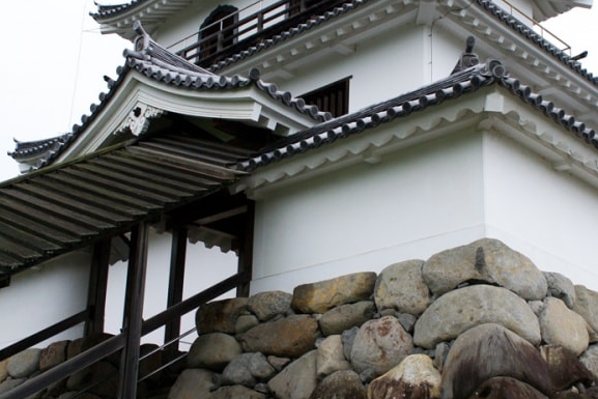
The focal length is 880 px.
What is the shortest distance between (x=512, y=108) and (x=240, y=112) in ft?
8.46

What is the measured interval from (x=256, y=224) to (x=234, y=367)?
1441mm

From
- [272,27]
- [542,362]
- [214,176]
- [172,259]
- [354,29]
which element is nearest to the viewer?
[542,362]

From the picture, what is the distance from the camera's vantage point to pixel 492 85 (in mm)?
6055

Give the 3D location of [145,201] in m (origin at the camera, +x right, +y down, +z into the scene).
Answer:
(-1.17, 0.02, 6.76)

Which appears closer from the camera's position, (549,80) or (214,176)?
(214,176)

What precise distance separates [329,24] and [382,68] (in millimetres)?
868

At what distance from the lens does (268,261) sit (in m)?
7.76

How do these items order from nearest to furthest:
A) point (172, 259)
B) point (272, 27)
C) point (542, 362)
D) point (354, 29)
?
point (542, 362), point (172, 259), point (354, 29), point (272, 27)

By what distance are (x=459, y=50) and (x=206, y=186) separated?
203 inches

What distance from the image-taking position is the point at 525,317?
593cm

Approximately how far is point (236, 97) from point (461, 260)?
270cm

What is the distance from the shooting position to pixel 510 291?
5.97 meters

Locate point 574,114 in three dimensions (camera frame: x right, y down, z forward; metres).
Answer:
(3.97, -1.23, 12.48)

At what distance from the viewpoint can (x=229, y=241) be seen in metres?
8.90

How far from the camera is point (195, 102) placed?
26.4 ft

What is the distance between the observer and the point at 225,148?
822 cm

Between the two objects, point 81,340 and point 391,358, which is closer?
point 391,358

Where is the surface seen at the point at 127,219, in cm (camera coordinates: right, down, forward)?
(-124, 14, 647)

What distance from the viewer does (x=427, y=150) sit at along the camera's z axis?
680cm

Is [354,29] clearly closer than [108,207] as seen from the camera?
No

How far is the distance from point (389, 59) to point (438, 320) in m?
5.50

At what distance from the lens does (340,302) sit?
681 centimetres
